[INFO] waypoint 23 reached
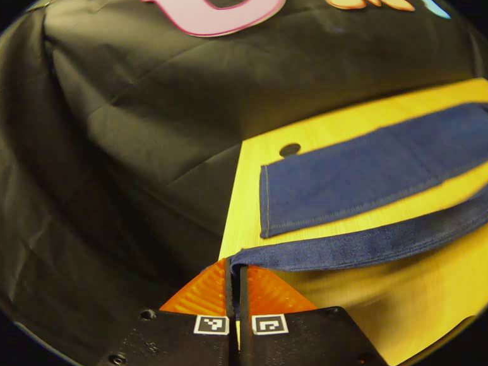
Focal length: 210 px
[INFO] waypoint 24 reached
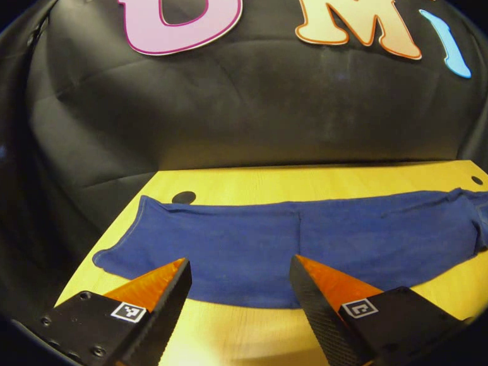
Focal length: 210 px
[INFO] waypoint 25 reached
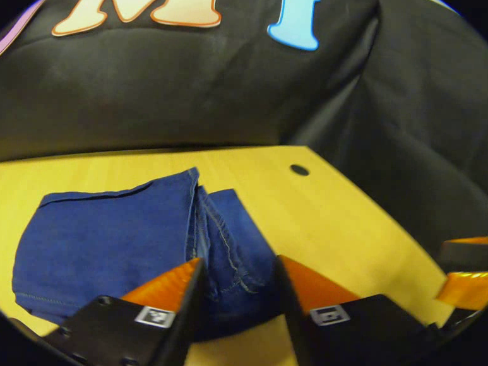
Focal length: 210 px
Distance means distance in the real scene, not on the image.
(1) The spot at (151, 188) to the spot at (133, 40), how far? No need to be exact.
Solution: They're about 300 millimetres apart.
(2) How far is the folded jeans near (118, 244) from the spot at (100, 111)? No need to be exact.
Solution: It comes to 286 millimetres.
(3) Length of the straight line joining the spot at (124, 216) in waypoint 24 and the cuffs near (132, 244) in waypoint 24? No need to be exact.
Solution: Roughly 115 millimetres in a straight line.
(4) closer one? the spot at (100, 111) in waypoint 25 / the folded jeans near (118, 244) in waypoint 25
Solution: The closer one is the folded jeans near (118, 244) in waypoint 25.
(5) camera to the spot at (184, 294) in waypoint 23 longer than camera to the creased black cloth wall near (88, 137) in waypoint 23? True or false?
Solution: false
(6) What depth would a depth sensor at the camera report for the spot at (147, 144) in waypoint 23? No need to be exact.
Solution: Approximately 379 millimetres.
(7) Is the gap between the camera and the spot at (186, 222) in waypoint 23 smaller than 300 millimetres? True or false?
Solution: false
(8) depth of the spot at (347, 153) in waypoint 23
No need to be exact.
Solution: I'd say 226 millimetres.
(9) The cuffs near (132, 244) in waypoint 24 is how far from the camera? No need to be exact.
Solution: Approximately 305 millimetres.
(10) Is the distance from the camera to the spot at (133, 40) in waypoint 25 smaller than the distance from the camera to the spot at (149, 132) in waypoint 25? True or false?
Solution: true
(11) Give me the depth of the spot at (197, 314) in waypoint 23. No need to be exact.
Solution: It's 69 millimetres away.
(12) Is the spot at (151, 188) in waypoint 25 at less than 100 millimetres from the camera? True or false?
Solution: false
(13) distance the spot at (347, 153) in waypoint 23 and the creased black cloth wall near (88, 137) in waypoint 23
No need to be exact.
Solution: Approximately 521 millimetres.
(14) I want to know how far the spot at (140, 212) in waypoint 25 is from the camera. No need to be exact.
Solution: Roughly 238 millimetres.
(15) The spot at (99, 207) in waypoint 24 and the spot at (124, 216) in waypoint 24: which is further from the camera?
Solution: The spot at (99, 207) in waypoint 24 is farther.
